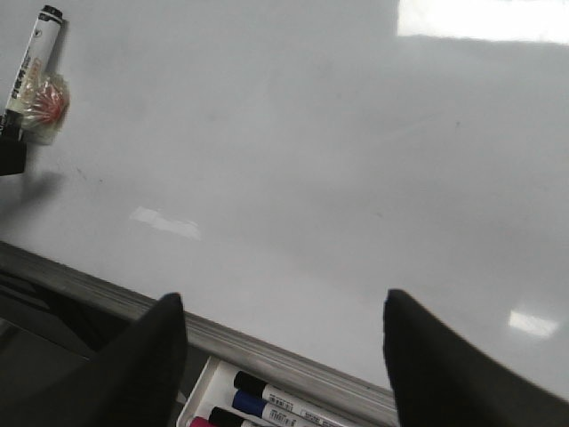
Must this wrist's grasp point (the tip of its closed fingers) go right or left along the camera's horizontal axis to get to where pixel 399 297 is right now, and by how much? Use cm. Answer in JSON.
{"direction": "right", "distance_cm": 2.7}

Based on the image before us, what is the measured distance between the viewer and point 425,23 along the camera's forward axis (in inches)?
9.38

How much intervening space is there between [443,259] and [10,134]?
30.2 centimetres

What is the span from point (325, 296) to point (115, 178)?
0.170m

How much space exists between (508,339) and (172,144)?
0.754 ft

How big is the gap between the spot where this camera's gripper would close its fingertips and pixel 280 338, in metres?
0.159

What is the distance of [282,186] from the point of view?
10.48 inches

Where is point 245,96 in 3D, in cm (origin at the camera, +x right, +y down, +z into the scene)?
(-2.7, -6.8, 27.5)

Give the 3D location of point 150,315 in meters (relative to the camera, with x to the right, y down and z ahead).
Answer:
(-0.031, 0.025, 0.098)

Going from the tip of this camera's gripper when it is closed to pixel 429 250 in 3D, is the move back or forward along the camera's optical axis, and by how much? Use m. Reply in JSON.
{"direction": "forward", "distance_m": 0.120}

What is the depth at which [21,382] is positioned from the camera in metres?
1.167

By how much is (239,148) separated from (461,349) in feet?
0.699

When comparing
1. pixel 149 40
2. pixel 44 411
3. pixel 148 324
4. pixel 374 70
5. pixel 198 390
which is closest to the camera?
pixel 44 411

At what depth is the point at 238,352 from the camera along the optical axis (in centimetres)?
27.3

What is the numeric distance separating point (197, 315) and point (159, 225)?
6.6 centimetres

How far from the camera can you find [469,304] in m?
0.230

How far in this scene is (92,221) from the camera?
316 mm

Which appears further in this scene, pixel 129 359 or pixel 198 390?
pixel 198 390

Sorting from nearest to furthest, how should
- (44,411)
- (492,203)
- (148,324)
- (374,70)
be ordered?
1. (44,411)
2. (148,324)
3. (492,203)
4. (374,70)

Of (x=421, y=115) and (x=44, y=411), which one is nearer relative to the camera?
(x=44, y=411)

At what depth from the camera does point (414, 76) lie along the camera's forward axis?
24.0cm

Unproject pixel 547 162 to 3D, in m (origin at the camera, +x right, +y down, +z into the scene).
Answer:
(0.129, -0.021, 0.218)

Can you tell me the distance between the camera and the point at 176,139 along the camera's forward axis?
29.2cm

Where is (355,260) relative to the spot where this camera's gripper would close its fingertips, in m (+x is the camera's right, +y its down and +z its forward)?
(0.038, 0.001, 0.134)

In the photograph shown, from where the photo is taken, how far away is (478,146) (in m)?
0.229

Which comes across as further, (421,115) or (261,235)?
(261,235)

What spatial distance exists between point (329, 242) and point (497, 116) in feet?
0.367
